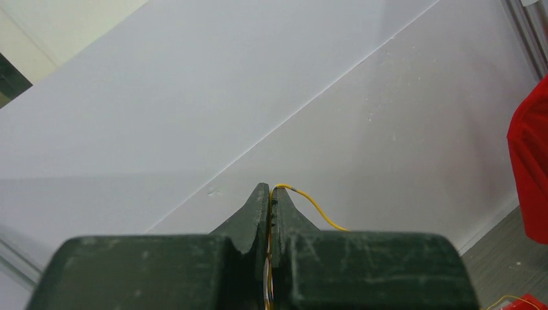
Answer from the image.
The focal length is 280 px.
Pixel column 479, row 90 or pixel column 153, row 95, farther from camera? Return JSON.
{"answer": "pixel column 479, row 90"}
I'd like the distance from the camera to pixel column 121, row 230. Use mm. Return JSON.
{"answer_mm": 589}
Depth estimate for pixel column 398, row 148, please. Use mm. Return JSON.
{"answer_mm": 690}
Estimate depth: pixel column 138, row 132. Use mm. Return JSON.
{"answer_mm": 569}
